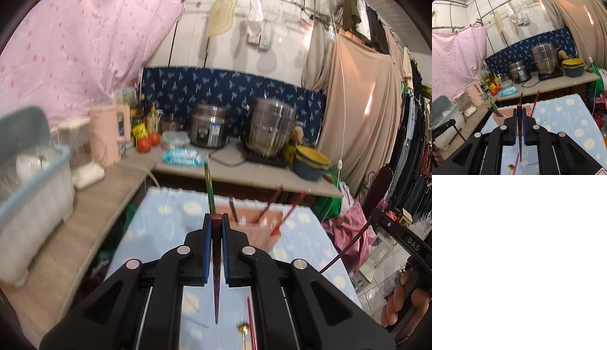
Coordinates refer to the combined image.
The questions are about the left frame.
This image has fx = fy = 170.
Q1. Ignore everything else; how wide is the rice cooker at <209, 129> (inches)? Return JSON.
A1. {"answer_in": 9.0}

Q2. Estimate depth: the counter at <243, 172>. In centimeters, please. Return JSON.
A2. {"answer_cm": 81.4}

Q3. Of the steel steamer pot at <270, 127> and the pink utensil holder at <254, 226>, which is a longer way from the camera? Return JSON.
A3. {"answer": "steel steamer pot"}

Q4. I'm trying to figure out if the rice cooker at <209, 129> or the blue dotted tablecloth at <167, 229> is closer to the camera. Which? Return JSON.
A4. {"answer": "blue dotted tablecloth"}

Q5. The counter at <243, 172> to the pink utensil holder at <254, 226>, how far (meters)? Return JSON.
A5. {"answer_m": 0.507}

